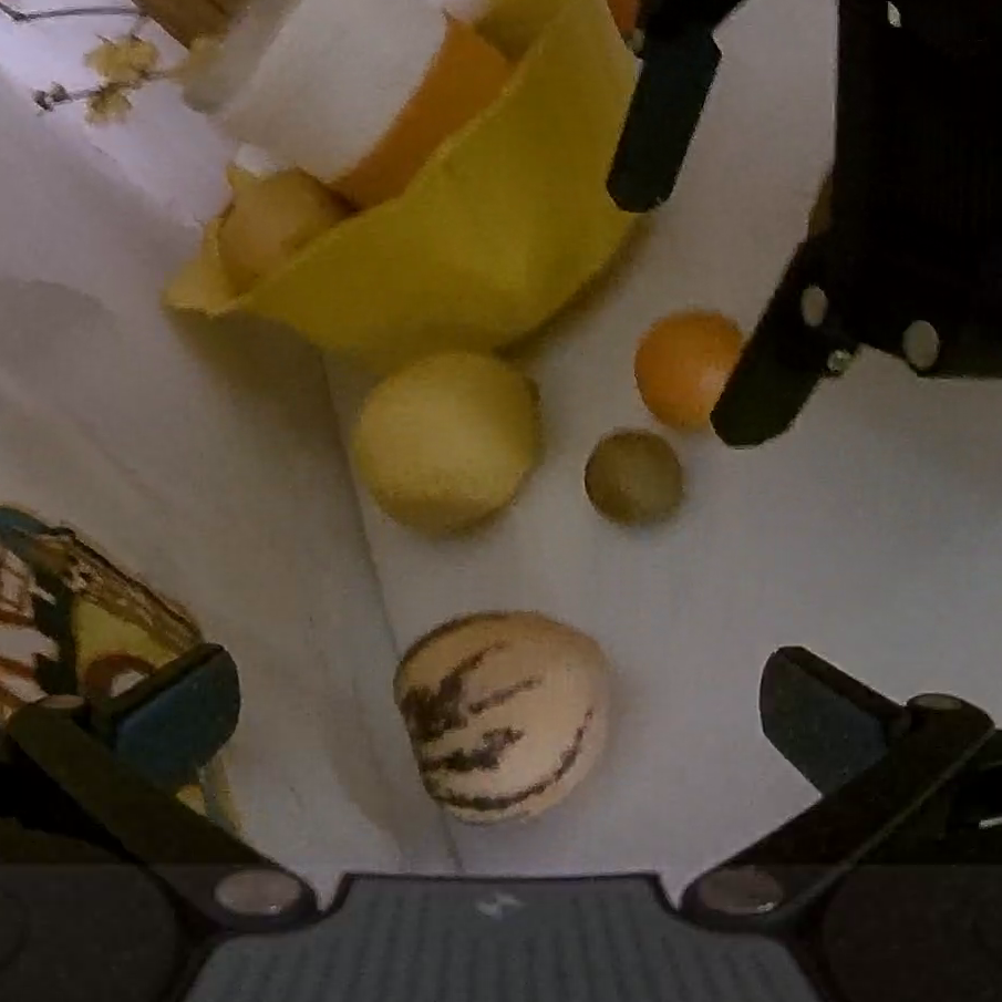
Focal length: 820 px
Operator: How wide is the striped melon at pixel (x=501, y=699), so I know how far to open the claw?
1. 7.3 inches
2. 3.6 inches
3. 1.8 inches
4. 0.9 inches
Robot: 3. 1.8 inches
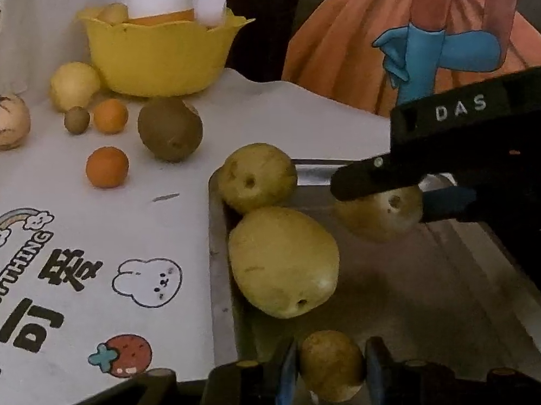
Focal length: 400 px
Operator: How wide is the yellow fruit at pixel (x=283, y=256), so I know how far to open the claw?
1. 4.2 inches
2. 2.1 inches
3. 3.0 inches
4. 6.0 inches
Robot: 2. 2.1 inches
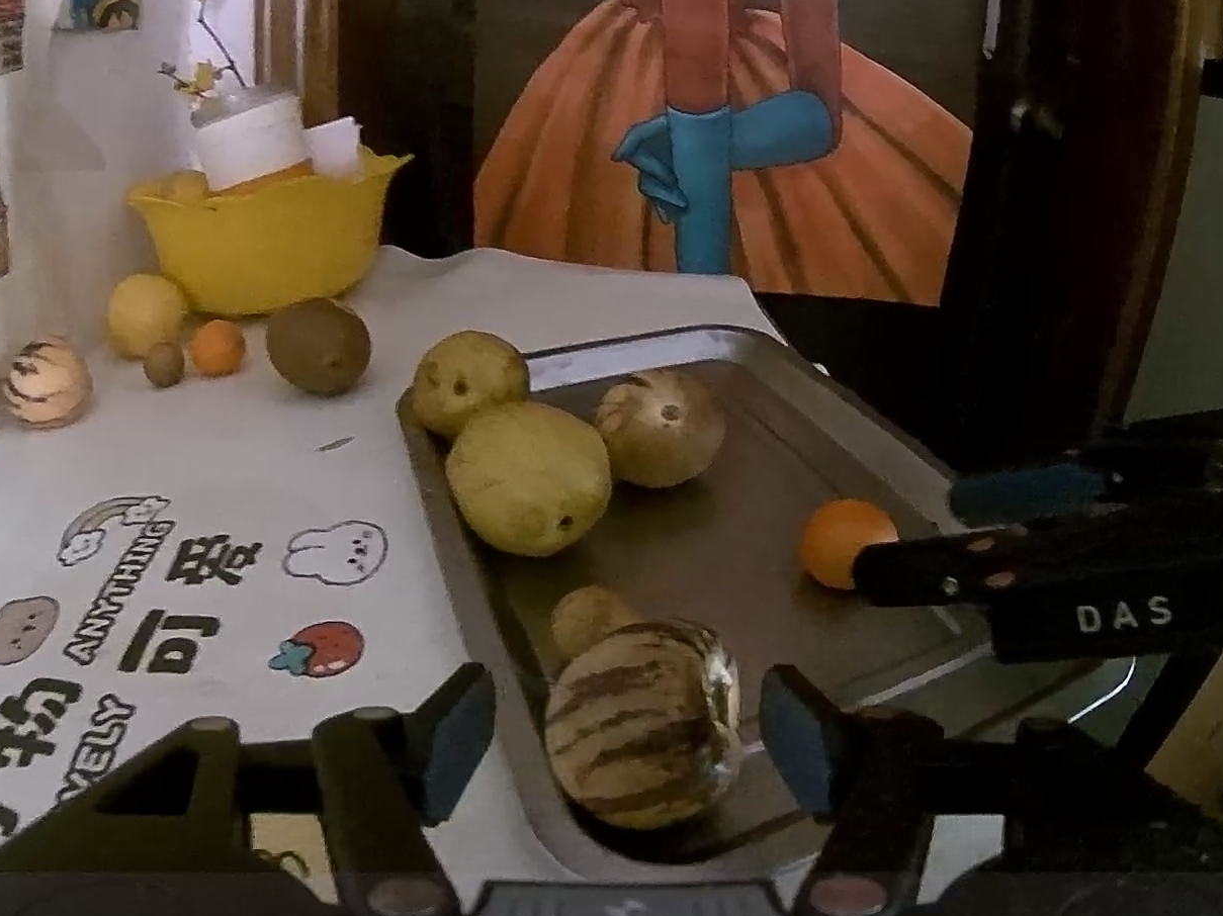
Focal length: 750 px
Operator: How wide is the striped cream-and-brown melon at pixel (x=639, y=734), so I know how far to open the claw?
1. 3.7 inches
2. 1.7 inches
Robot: 2. 1.7 inches
